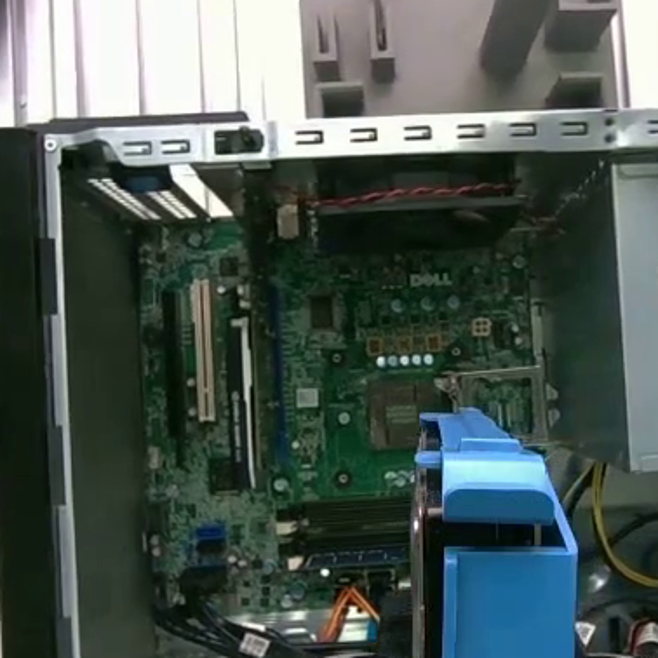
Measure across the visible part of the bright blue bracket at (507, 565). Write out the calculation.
Physical span ≈ 2.1 cm
Opposite edges: (444, 571), (574, 559)
Span in pixels = sqrt((574 - 444)^2 + (571 - 559)^2) = 131 px
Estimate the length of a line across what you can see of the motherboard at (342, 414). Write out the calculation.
Physical span ≈ 24.4 cm
Opposite edges: (147, 419), (545, 409)
Span in pixels = sqrt((545 - 147)^2 + (419 - 409)^2) = 398 px
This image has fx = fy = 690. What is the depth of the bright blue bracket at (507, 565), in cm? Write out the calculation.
Depth = focal length * physical span / span in pixels = 690 * 2.1 / 131 = 11.1 cm
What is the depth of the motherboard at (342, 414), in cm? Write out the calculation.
Depth = focal length * physical span / span in pixels = 690 * 24.4 / 398 = 42.3 cm
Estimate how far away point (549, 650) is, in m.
0.107
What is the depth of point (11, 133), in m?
0.270
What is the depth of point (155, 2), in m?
0.453
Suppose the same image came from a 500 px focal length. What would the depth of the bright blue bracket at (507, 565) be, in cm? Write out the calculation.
Depth = focal length * physical span / span in pixels = 500 * 2.1 / 131 = 8.0 cm
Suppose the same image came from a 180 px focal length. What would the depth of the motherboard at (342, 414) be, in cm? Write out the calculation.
Depth = focal length * physical span / span in pixels = 180 * 24.4 / 398 = 11.0 cm
